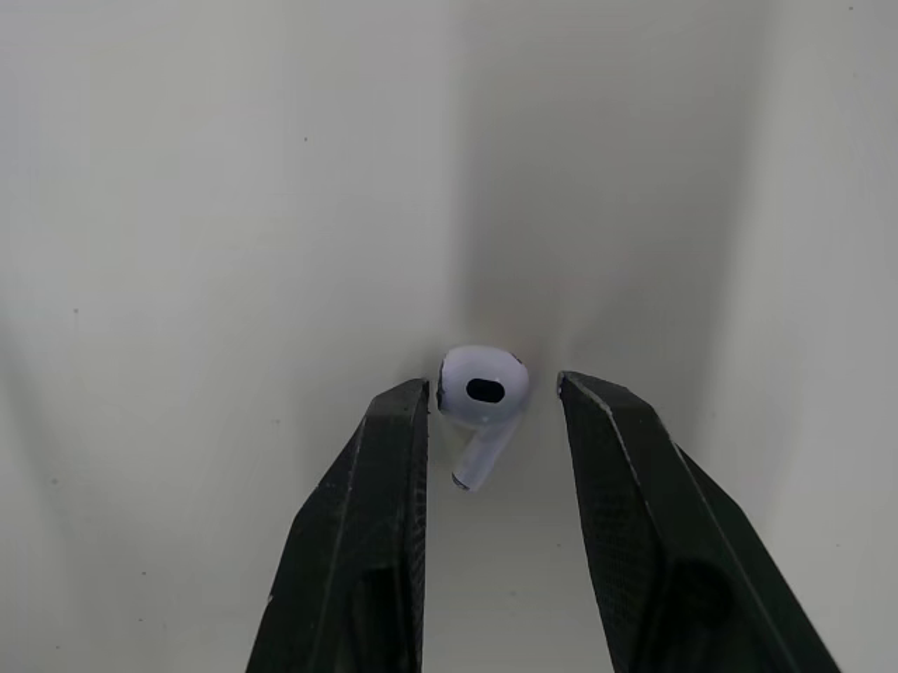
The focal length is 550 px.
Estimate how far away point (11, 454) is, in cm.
10.9
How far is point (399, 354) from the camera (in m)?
0.100
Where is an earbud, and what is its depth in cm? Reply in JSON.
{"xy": [484, 382], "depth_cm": 9.3}
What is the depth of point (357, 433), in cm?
7.5
